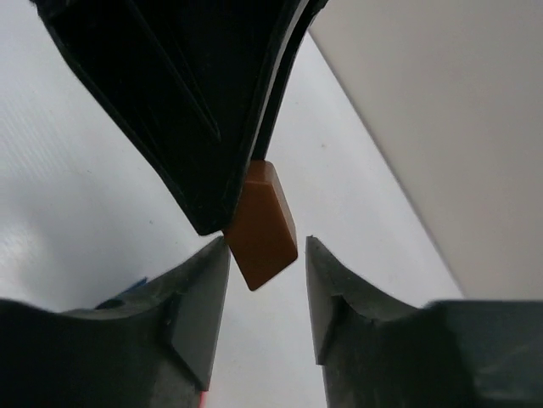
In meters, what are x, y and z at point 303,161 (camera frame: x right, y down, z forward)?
(0.037, -0.060, 0.508)

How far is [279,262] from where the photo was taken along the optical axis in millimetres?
134

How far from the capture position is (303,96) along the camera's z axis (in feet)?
1.835

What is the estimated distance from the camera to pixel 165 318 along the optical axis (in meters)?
0.093

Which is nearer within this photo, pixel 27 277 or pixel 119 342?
pixel 119 342

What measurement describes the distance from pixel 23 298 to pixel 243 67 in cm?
27.8

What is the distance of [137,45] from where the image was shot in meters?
0.095

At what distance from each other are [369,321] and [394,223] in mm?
559

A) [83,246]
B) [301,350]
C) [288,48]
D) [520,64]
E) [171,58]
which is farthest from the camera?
[520,64]

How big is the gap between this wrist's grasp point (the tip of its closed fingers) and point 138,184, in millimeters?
243

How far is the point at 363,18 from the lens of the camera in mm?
574

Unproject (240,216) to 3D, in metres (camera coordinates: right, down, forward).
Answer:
(-0.015, 0.006, 0.127)

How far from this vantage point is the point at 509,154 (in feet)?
1.721

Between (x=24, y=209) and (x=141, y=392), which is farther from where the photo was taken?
(x=24, y=209)

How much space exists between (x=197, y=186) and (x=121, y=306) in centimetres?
5.1

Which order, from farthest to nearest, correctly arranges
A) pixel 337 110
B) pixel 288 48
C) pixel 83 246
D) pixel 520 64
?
1. pixel 337 110
2. pixel 520 64
3. pixel 83 246
4. pixel 288 48

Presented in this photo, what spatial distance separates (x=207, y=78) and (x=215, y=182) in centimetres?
3.4

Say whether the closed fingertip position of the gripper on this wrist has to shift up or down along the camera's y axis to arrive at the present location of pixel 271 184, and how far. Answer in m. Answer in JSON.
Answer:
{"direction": "up", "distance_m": 0.025}

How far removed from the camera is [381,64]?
1.940ft

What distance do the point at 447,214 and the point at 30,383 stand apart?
2.270ft

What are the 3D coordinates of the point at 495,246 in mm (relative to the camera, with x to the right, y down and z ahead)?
(398, 82, 607)

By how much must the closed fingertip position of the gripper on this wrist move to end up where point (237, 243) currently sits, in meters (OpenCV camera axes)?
(-0.011, -0.003, -0.017)

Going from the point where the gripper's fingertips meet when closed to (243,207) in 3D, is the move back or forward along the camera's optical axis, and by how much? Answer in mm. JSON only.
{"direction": "back", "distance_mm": 23}

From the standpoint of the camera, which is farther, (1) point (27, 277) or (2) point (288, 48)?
(1) point (27, 277)

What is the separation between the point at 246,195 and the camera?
124mm

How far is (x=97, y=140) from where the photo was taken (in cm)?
33.3

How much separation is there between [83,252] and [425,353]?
0.315m
